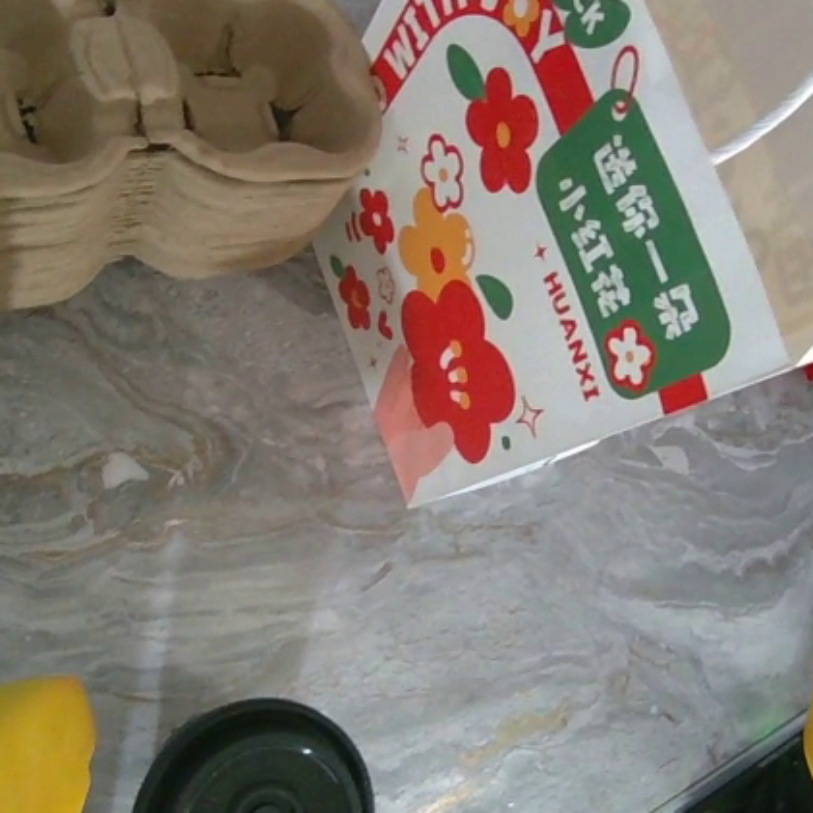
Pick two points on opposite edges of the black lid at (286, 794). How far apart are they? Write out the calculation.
Actual size ≈ 8.6 cm
Endpoints: (138, 794), (373, 794)
Size in pixels = 373 − 138 = 235 px
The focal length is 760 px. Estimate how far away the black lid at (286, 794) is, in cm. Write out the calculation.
Depth = focal length × actual size ÷ size in pixels = 760 × 8.6 ÷ 235 = 27.8 cm
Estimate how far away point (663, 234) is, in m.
0.240
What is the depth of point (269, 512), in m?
0.414
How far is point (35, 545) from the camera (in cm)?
36.3
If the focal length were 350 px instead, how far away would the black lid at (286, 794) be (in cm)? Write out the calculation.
Depth = focal length × actual size ÷ size in pixels = 350 × 8.6 ÷ 235 = 12.8 cm
